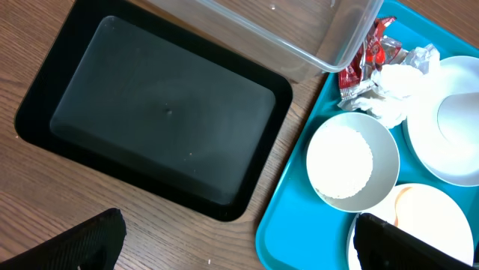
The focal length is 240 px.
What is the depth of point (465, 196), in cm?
36.0
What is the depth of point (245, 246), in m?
0.322
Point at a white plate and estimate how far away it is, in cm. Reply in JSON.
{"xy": [450, 160], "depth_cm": 35.7}
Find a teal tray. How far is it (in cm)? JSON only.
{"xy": [301, 235], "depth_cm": 32.8}
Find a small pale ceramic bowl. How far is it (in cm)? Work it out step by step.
Position in the image: (358, 121)
Edge pixels: (315, 131), (388, 193)
Size in pixels = √((388 - 315)² + (193 - 131)²) = 96 px
Physical size ≈ 11.5 cm
Depth = focal length · physical size / size in pixels = 240 · 11.5 / 96 = 28.8 cm
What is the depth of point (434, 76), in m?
0.310
